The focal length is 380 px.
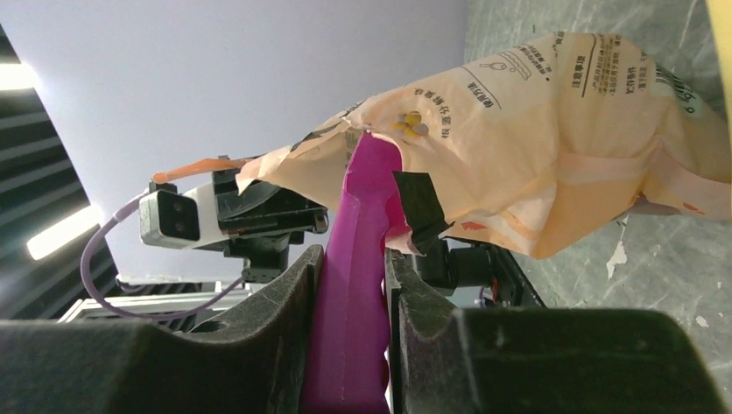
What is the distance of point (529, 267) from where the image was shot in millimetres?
485

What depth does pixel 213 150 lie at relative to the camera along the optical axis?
0.830m

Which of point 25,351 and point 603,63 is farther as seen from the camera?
point 603,63

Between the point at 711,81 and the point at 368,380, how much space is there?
0.877 ft

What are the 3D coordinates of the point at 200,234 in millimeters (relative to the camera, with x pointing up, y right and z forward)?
(-24, -146, 336)

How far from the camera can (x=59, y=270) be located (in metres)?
2.528

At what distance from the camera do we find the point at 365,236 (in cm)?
13.4

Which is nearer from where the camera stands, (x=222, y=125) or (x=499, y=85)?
(x=499, y=85)

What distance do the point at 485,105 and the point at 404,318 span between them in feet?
0.478

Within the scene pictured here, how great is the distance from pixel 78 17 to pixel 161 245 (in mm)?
668

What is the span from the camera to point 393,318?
95 mm

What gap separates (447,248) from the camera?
1.949 ft

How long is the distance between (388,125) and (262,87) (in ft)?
2.094

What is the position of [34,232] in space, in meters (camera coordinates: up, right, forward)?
(-0.158, -2.065, 2.372)

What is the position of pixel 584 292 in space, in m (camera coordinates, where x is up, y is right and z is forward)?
(-0.083, 0.211, 0.360)

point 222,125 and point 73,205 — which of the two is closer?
point 222,125

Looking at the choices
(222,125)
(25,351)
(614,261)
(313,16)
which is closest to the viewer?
(25,351)

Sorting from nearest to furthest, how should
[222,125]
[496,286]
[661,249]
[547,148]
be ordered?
[547,148]
[661,249]
[496,286]
[222,125]

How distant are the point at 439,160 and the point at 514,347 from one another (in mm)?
164

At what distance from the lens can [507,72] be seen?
0.201 m

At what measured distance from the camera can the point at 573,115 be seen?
0.638 ft

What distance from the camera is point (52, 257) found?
8.172 feet

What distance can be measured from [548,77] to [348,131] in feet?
0.365
